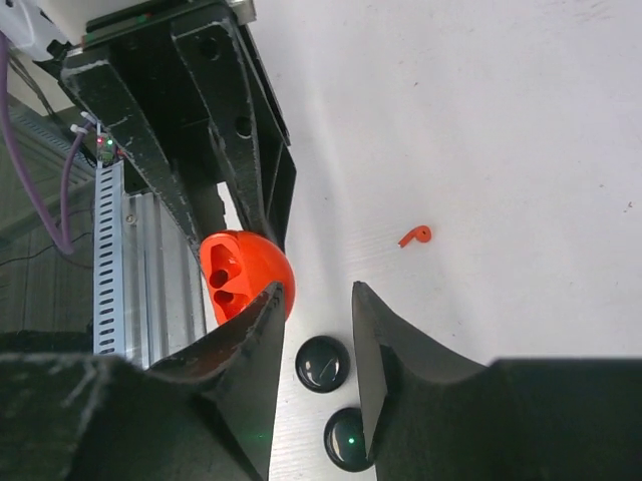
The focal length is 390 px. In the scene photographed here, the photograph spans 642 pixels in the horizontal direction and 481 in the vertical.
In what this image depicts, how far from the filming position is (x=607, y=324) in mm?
319

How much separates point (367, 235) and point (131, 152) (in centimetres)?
25.3

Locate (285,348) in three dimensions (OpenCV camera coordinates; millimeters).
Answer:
(-35, 99, 368)

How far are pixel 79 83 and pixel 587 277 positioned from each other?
15.04 inches

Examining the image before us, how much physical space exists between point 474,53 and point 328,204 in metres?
0.23

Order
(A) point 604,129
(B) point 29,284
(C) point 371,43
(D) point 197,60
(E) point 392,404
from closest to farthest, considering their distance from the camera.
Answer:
(E) point 392,404 < (D) point 197,60 < (A) point 604,129 < (C) point 371,43 < (B) point 29,284

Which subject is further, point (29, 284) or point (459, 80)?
point (29, 284)

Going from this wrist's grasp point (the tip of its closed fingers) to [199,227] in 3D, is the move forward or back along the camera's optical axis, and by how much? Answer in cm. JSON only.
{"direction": "forward", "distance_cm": 3.4}

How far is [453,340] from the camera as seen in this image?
34.0 centimetres

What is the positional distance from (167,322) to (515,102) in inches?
16.72

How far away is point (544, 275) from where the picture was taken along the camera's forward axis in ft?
1.12

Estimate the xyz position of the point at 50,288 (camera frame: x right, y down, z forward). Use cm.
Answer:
(-86.9, 14.3, 123.5)

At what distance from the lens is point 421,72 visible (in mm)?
431

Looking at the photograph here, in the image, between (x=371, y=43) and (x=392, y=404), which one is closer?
(x=392, y=404)

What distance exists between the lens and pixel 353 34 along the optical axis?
1.533 feet

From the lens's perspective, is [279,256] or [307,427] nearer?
[279,256]

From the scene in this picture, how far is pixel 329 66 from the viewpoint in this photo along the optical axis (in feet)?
1.51

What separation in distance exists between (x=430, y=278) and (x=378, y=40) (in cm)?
28.9

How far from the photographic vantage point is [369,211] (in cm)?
39.3

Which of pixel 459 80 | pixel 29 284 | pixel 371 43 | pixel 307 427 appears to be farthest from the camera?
pixel 29 284

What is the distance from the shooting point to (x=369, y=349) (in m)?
0.10

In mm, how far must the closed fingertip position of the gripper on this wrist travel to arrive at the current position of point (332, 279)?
231

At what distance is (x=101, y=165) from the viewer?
1.622 feet

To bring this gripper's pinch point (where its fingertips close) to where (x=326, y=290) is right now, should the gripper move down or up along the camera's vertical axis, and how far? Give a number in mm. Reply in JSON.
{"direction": "down", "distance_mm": 28}

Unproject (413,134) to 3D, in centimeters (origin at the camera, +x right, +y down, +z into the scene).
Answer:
(9.6, -11.4, 40.9)

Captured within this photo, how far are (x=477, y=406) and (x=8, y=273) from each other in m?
1.65

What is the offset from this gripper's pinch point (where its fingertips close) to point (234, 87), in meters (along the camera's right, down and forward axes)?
(-0.034, -0.081, 0.008)
